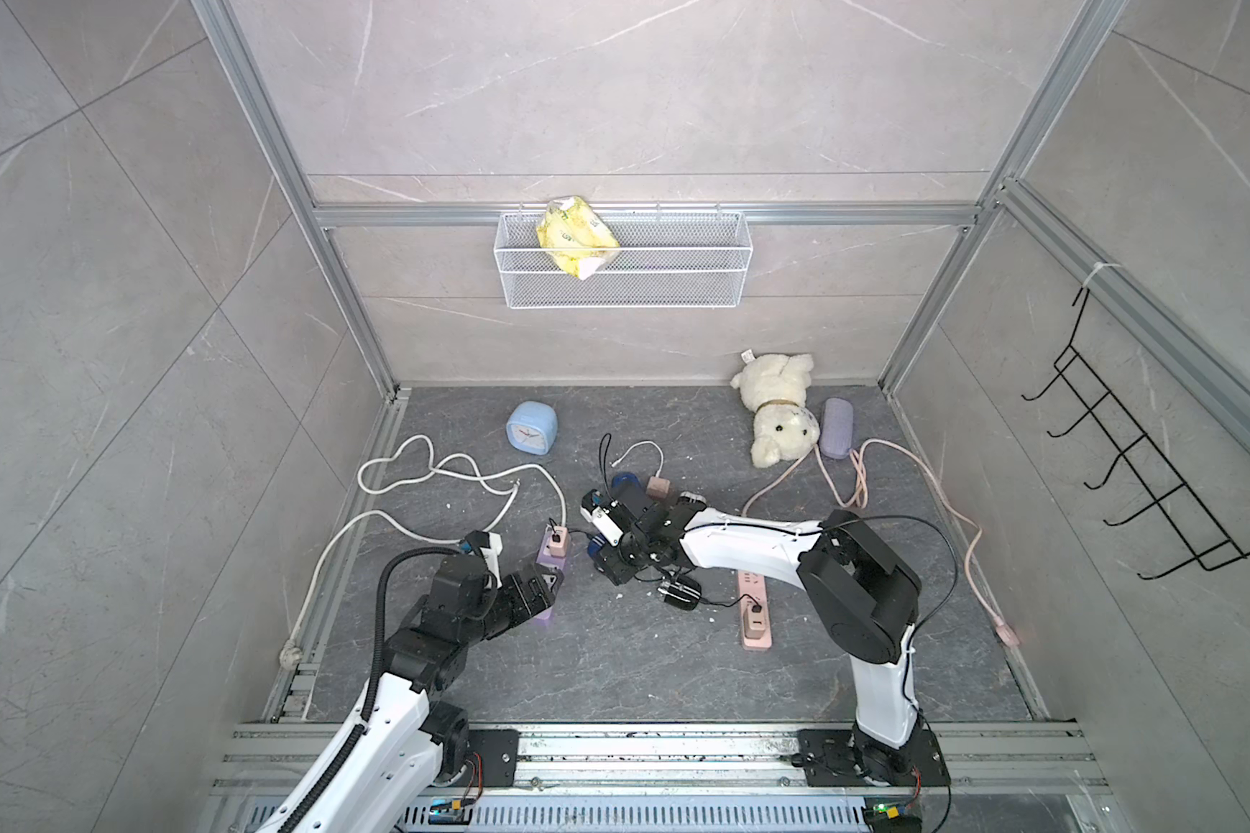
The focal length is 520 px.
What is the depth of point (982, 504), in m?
0.988
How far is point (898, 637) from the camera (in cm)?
50.5
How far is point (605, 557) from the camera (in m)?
0.824
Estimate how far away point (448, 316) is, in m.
1.128
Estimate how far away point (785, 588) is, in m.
0.921
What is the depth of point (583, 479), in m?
1.072
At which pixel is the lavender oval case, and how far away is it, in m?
(836, 436), 1.096 m
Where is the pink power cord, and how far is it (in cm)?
(1007, 632), 89.2 cm
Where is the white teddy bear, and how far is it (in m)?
(786, 426), 1.048 m
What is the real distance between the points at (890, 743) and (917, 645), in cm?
28.7
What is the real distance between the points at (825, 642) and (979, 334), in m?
0.641
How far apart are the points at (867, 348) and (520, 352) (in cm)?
79.7
